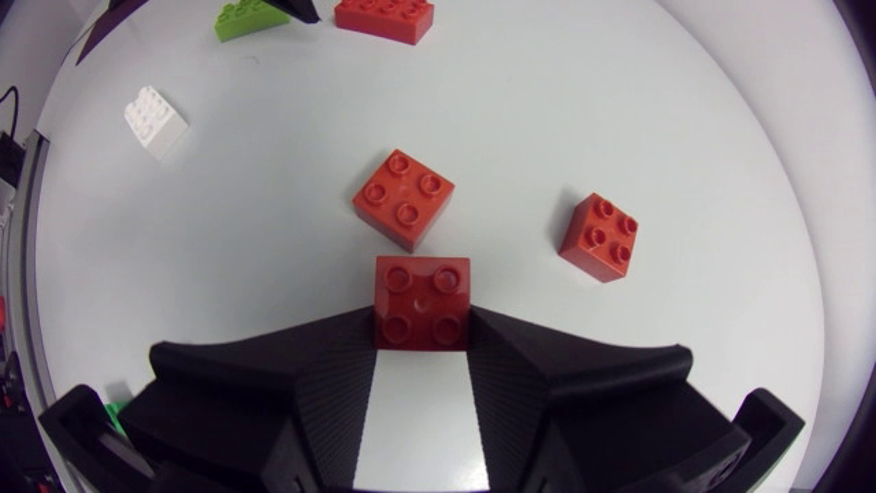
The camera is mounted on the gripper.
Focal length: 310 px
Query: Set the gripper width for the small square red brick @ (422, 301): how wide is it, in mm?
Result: 32
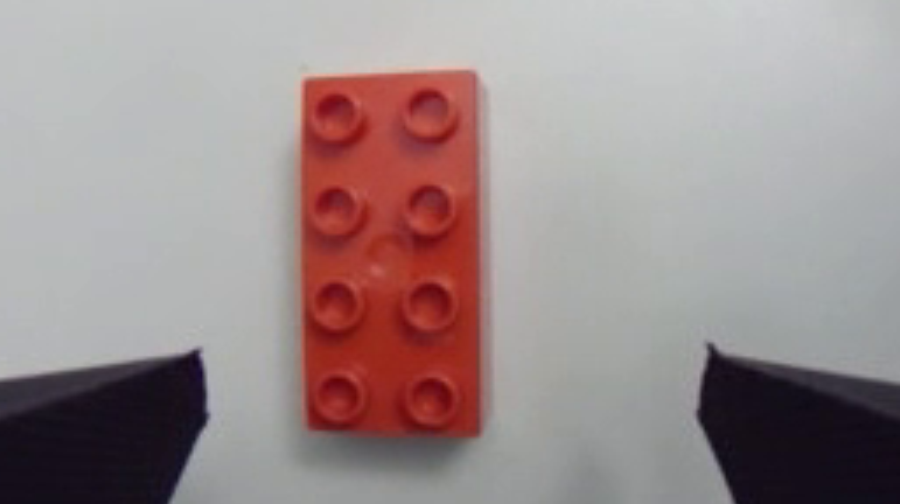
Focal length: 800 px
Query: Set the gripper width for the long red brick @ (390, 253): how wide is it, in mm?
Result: 31
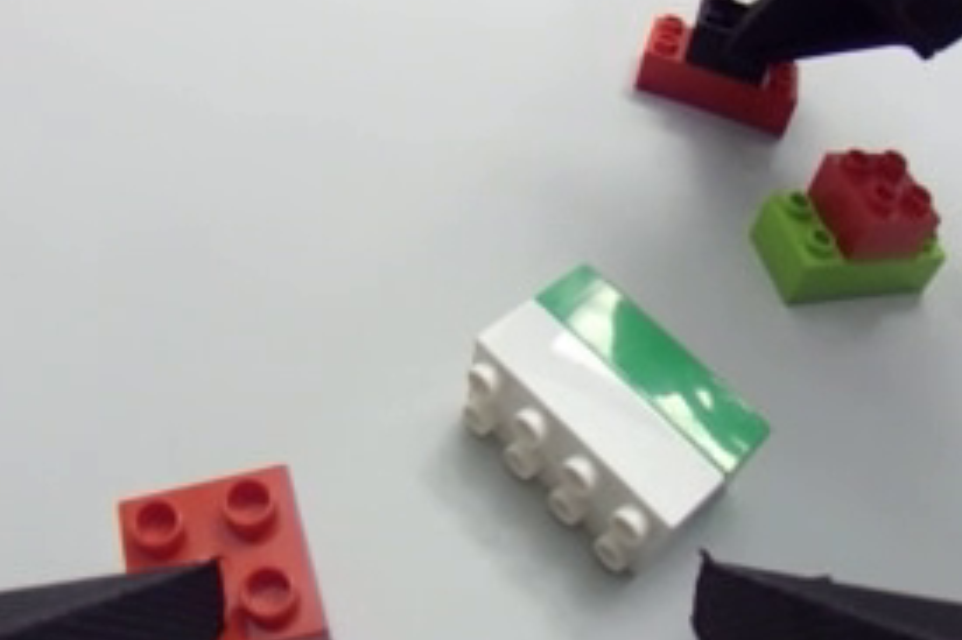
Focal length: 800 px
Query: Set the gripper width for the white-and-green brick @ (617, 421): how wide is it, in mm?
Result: 63
